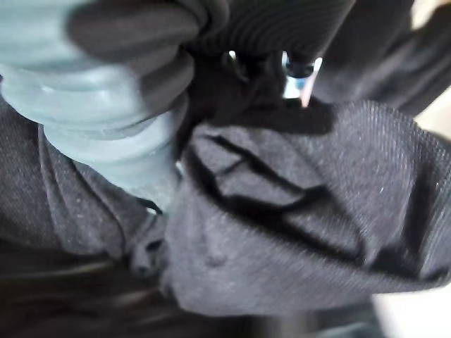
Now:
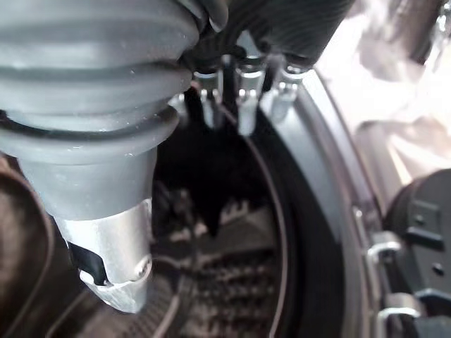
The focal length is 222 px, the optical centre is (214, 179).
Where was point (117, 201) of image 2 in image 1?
moved
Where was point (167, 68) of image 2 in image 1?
on the gripper
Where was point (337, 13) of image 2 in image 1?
on the gripper
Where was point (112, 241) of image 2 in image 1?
moved
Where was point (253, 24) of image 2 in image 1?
on the gripper
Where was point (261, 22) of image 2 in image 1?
on the gripper
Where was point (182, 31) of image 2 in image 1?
on the gripper
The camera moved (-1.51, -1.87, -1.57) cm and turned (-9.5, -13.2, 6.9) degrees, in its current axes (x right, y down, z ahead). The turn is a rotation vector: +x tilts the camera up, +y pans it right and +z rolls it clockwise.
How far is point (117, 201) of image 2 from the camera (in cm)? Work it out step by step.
Same point in image 1: it moved, so can't triangulate
Depth ≈ 6.5 cm
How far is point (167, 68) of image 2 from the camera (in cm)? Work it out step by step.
Same point in image 1: it moves with the camera, so can't triangulate
Depth ≈ 5.2 cm
